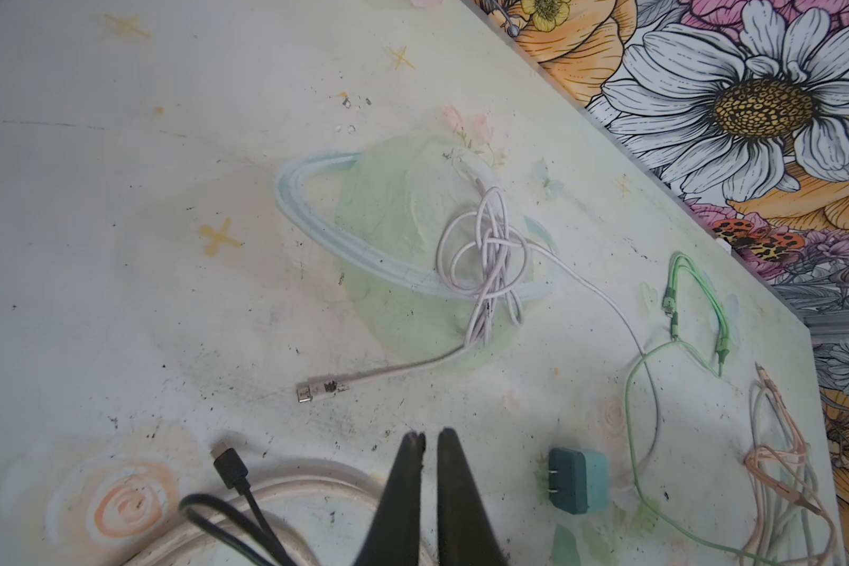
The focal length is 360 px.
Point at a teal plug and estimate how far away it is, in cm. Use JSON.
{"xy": [579, 469], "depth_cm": 28.5}
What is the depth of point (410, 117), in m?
0.318
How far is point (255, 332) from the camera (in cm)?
21.8
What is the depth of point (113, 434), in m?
0.176
